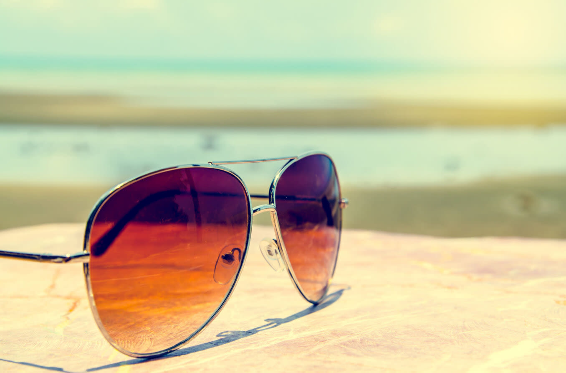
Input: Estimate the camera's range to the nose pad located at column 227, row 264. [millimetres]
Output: 232mm
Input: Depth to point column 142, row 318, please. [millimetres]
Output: 208mm
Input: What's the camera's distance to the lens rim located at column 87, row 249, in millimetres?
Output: 194mm
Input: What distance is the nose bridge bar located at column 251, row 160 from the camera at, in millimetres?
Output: 253mm
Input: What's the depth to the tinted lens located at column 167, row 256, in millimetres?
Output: 215mm
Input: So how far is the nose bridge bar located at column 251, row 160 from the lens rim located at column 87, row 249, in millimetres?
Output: 75mm
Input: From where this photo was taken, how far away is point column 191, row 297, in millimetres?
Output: 221mm
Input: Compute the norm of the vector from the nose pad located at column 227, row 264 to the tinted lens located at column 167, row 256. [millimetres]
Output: 24mm
